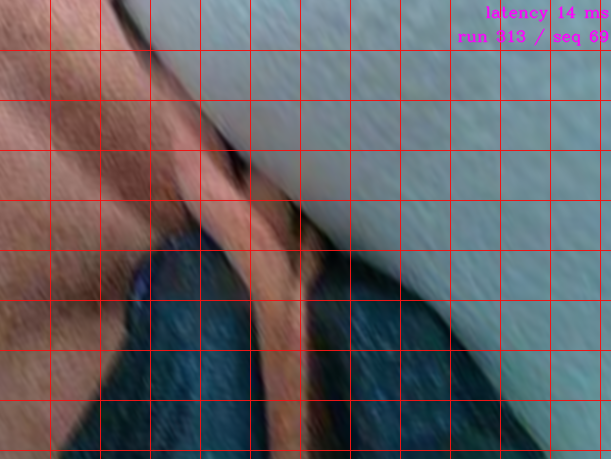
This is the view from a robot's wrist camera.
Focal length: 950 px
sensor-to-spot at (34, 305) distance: 8 centimetres.
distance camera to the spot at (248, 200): 9 centimetres.
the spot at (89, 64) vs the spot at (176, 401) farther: The spot at (89, 64).
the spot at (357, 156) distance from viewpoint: 7 centimetres.
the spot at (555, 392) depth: 8 centimetres.
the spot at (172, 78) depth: 9 centimetres.
